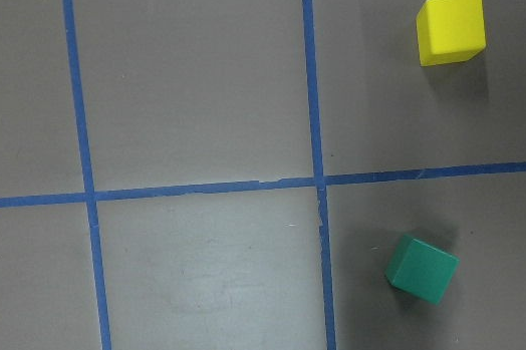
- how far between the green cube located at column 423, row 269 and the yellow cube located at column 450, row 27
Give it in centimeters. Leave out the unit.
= 21.8
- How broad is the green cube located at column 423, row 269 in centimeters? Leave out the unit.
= 6.1
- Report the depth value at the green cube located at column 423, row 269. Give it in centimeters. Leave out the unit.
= 43.9
